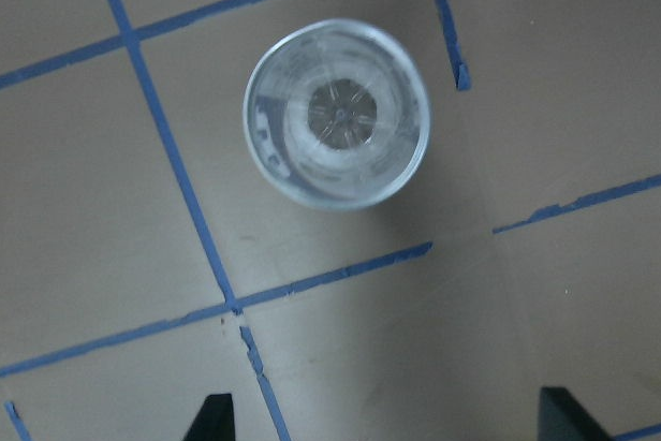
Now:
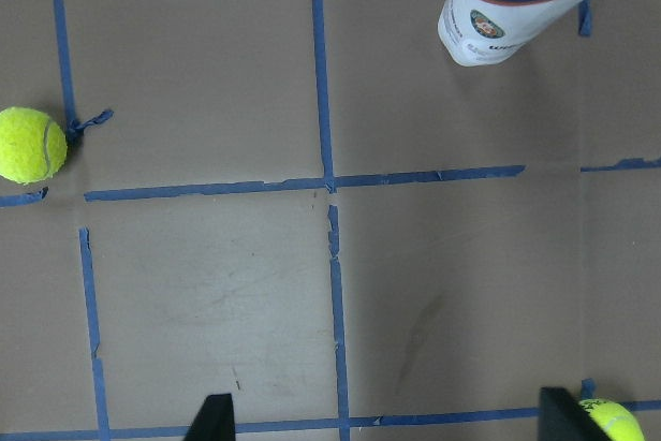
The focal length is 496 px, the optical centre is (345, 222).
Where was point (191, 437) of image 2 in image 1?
on the gripper
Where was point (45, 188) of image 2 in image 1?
out of view
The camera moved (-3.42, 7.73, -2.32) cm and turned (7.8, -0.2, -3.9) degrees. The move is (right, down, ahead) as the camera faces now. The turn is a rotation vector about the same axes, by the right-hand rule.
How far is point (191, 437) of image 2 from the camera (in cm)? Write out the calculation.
Match in image 1: it moves with the camera, so can't triangulate
Depth by eye: about 12.0 cm
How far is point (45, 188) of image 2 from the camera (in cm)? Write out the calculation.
Match in image 1: out of view, so can't triangulate
Depth by eye: about 47.6 cm
